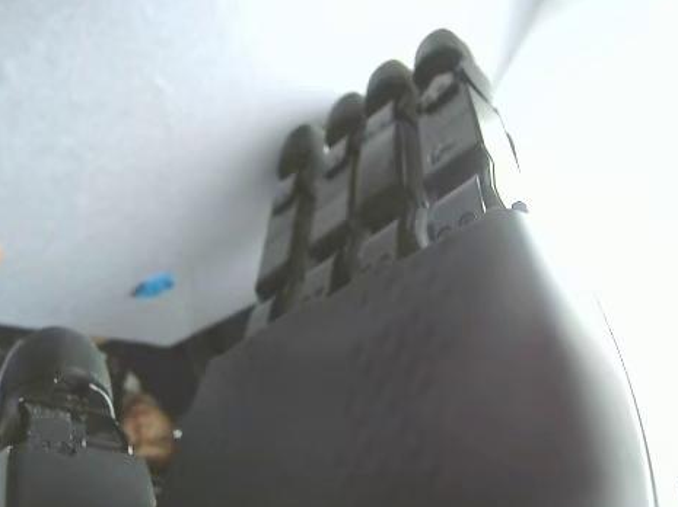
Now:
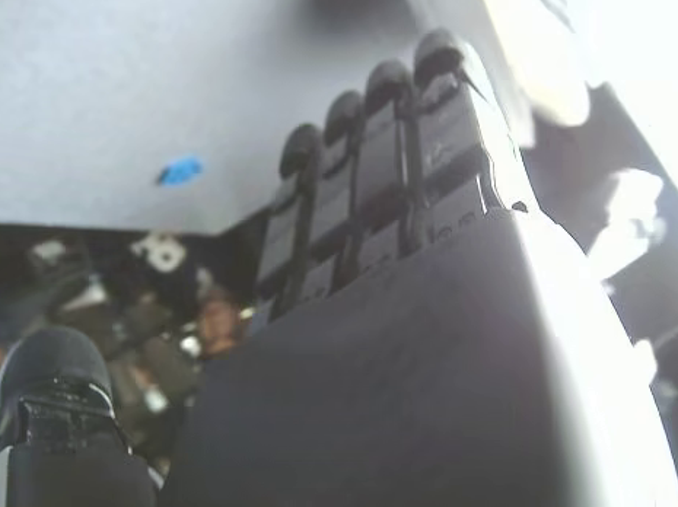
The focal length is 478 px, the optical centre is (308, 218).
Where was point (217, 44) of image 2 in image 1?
[211, 192]
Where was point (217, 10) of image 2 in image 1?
[217, 171]
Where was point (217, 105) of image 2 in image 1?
[199, 234]
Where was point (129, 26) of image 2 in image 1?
[149, 179]
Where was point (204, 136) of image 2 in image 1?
[182, 257]
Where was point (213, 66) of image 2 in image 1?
[204, 206]
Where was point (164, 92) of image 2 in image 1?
[160, 224]
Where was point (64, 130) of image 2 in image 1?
[73, 249]
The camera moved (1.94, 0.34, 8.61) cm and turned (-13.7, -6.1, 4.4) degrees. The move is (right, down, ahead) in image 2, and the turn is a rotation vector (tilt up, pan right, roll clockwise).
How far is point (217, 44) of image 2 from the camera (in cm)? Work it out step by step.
In image 1: (211, 192)
Lens distortion: small
With the camera's turn undone = (211, 192) rotated by (13.7, 6.1, -4.4) degrees = (254, 81)
Shift in x = 254 - 217 = 37 px
Pixels from centre = 254 - 308 = -54 px
Depth = (focal length · move right - pixels from centre · move ahead) / shift = (478 · 1.94 - (-54) · 8.61) / 37 = (927.32 - (-464.94)) / 37 = 1392.26 / 37 = 37.6 cm
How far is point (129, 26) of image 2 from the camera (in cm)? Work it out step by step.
In image 1: (149, 179)
Lens distortion: small
With the camera's turn undone = (149, 179) rotated by (13.7, 6.1, -4.4) degrees = (191, 73)
Shift in x = 191 - 129 = 62 px
Pixels from centre = 191 - 308 = -117 px
Depth = (focal length · move right - pixels from centre · move ahead) / shift = (478 · 1.94 - (-117) · 8.61) / 62 = (927.32 - (-1007.37)) / 62 = 1934.69 / 62 = 31.2 cm
